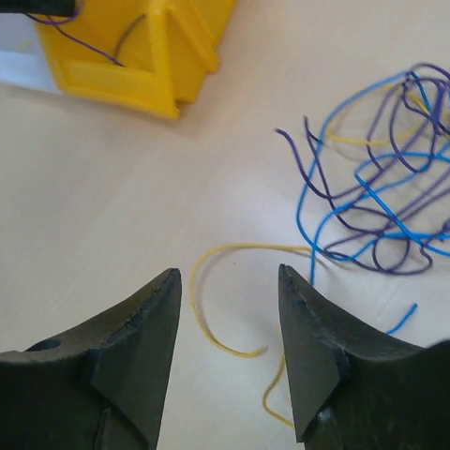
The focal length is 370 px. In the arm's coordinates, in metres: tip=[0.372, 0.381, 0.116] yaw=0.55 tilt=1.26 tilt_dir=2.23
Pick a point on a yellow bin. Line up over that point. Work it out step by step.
Yellow bin: at (172, 37)
Where the gripper would land: (281, 306)
Offset right in the image ≈ -0.046 m
Offset up in the image ≈ 0.163 m
Image right, in the arm's axes = (cos(yaw), sin(yaw)) = (cos(0.55), sin(0.55)) = (0.853, 0.523)
Image up, in the arm's axes = (-sin(yaw), cos(yaw)) = (-0.523, 0.853)
Move = offset right · image right + offset up · image up = -0.046 · (0.853, 0.523) + 0.163 · (-0.523, 0.853) = (-0.124, 0.115) m
Target = tip + move = (0.372, 0.381) + (-0.124, 0.115) = (0.248, 0.496) m
Length of the move = √((-0.124)² + 0.115²) = 0.169 m
Lined up to begin with (within 0.02 m)? 0.169 ≥ 0.02, so no
